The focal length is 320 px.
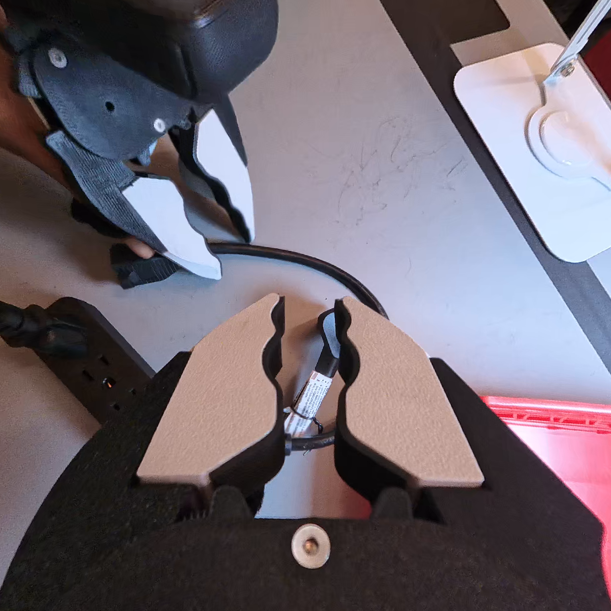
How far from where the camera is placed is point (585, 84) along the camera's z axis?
0.354m

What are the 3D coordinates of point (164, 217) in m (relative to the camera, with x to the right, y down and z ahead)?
(-0.080, -0.049, 0.187)

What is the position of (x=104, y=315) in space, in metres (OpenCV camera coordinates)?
(-0.144, 0.009, 0.234)

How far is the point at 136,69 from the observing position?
103 millimetres

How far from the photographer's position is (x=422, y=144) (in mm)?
312

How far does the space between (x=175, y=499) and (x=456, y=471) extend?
5.4 cm

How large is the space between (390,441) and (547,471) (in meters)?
0.030

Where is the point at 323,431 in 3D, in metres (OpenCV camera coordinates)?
(0.013, 0.093, 0.232)

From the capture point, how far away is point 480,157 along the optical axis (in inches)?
12.51

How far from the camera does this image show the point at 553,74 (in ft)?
1.104

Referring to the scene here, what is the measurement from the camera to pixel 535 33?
1.220 feet

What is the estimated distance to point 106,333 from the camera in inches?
8.14

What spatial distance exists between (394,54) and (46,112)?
1.062 feet

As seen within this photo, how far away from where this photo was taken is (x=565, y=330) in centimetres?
28.3

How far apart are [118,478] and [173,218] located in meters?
0.158

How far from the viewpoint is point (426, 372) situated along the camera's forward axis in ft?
0.285
